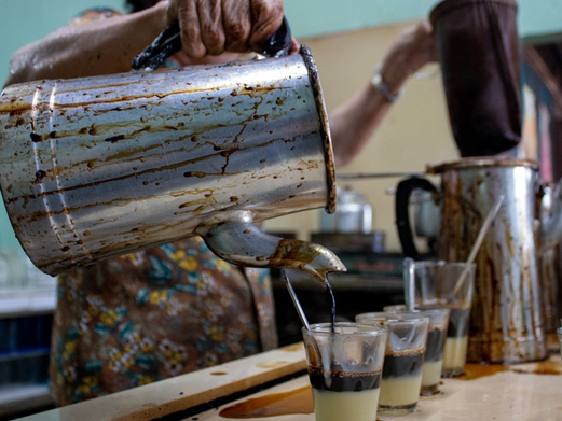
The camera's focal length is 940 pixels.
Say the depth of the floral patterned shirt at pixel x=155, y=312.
Roughly 105.4 centimetres from the viewpoint.
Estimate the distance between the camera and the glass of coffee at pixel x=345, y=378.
The camera is 72.6 centimetres from the glass of coffee at pixel x=345, y=378.
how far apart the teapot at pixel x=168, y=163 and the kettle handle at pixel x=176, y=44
It's about 13.1 centimetres.
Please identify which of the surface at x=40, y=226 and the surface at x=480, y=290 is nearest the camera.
The surface at x=40, y=226 is the nearer one.
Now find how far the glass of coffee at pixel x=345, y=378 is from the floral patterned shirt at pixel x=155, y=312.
I get 38.4 centimetres.
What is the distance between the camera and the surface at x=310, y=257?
Somewhere near 70.3 centimetres.
